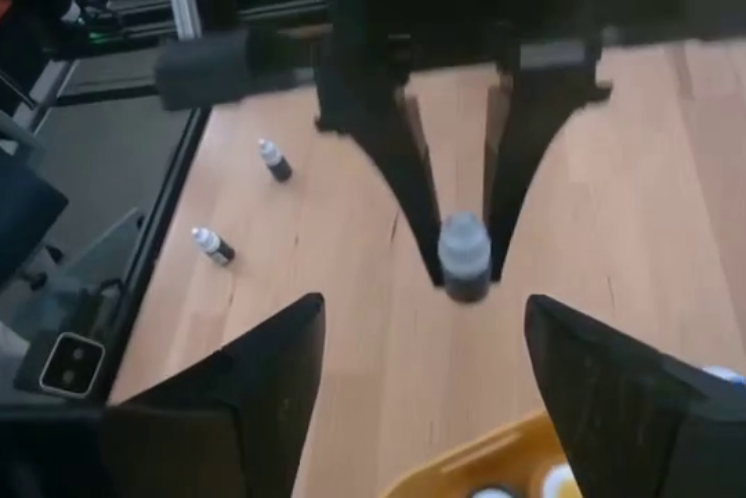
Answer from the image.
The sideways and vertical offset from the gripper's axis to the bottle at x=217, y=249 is 6.2 in to the left and 3.3 in down.
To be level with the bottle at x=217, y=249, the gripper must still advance 10.5 in.
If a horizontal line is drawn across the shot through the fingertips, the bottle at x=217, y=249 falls above it.
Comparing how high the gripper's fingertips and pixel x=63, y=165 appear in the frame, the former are lower.
